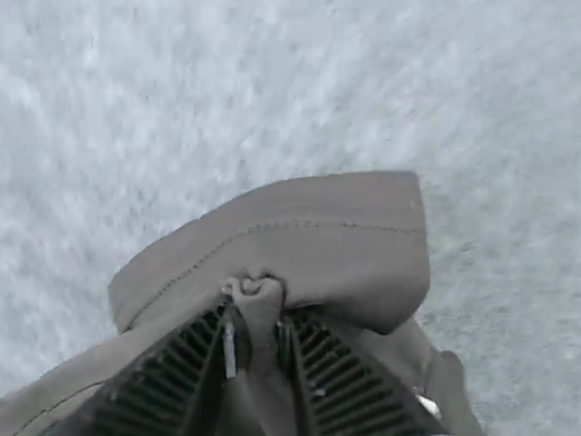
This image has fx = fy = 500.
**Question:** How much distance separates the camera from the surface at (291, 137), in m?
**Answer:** about 0.222 m

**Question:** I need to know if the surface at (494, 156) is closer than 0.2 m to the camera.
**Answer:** no

